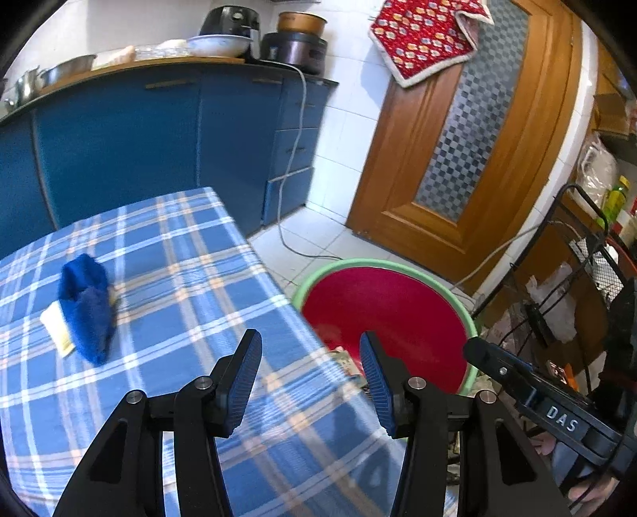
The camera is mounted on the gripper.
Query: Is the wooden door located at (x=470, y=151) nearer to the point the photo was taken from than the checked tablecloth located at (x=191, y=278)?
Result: no
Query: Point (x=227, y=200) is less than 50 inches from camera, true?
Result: yes
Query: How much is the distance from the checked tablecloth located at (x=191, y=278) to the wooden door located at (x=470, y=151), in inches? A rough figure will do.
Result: 46 inches
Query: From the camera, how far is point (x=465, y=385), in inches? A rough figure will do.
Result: 9 inches
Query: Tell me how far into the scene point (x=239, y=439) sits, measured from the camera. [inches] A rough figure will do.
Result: 5 inches
